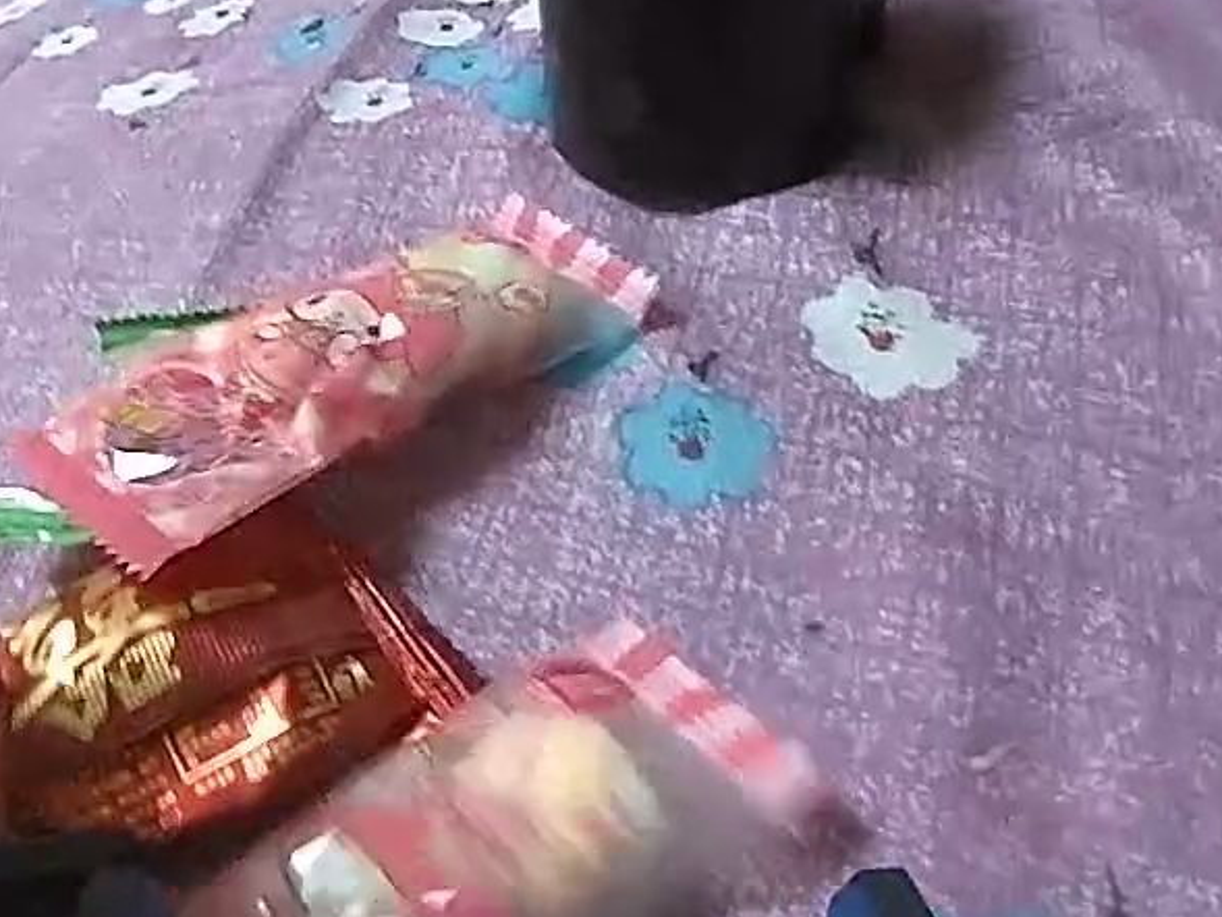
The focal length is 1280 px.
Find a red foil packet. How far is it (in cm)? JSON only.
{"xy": [193, 700], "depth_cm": 15.6}
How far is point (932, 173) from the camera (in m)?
0.207
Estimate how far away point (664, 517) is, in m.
0.179
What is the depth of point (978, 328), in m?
0.186
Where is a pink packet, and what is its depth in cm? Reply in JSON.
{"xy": [239, 409], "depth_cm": 17.8}
